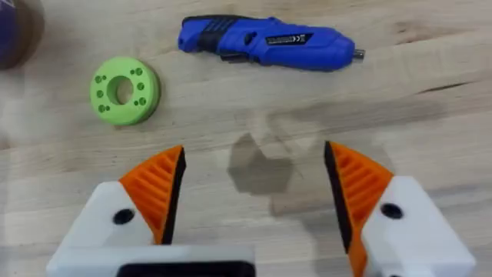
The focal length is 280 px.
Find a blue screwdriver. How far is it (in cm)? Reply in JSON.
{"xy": [267, 41], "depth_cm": 30.8}
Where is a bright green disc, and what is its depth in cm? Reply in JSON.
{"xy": [121, 68], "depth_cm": 35.8}
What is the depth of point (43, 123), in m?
0.396
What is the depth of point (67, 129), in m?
0.390
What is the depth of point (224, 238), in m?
0.354
